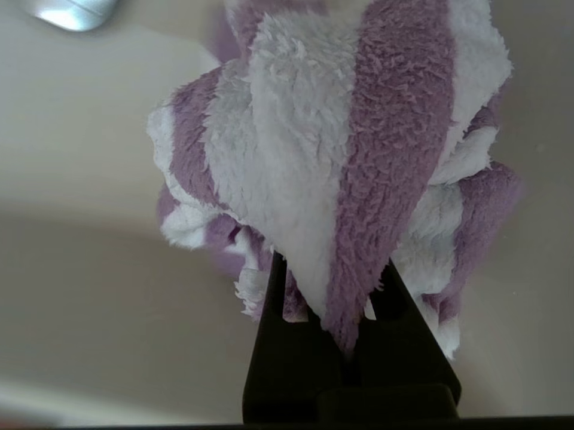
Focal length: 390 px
How far apart are the spot at 194,304 and the spot at 84,399 in real space, point to point?

7.2 centimeters

Compare the depth of the spot at 1,280 and the spot at 23,406; which is closer to the camera?

The spot at 23,406

Determine whether the spot at 194,304 or the spot at 27,215 is closer to the camera.

The spot at 194,304

